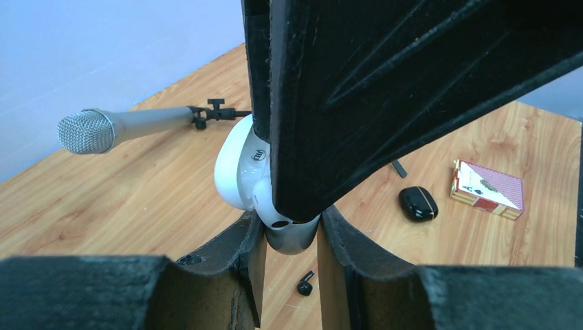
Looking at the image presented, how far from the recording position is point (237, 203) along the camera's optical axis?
105 mm

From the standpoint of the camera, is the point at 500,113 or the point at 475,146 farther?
the point at 500,113

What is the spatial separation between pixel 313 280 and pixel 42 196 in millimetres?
392

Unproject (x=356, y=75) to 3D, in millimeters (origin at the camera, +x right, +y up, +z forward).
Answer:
(12, 19, 62)

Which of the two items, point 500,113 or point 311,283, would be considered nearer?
point 311,283

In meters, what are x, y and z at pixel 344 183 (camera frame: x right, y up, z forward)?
(0.013, -0.004, 0.082)

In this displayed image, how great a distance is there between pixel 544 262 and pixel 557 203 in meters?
0.116

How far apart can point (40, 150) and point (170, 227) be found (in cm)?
25.9

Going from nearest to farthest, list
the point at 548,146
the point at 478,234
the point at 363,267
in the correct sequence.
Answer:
the point at 363,267 → the point at 478,234 → the point at 548,146

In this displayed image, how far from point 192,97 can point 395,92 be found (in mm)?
562

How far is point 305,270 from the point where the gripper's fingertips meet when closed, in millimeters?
232

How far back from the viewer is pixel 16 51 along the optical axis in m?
0.379

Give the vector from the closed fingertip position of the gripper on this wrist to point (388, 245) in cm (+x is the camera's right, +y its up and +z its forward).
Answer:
(11.9, -8.2, 23.2)

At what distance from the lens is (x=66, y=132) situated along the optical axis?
0.954 feet

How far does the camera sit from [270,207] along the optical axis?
0.103 metres

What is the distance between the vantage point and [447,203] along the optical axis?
42.7 centimetres

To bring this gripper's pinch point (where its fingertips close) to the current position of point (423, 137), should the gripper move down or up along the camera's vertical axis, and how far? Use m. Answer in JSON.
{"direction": "up", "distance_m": 0.025}

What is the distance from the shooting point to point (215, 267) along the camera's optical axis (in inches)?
2.69

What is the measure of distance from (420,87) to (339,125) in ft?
0.066

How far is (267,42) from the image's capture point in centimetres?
9.4

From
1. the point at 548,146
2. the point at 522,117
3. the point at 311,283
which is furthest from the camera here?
the point at 522,117

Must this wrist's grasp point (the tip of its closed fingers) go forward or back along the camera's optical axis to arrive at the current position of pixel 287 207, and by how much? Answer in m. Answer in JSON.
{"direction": "back", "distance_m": 0.064}

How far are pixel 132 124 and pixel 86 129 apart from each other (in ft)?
0.214

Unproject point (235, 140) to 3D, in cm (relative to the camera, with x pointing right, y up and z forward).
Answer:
(-2.3, 1.0, 11.3)

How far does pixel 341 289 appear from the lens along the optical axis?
0.073 meters

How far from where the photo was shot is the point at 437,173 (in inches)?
18.24

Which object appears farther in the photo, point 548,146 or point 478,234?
point 548,146
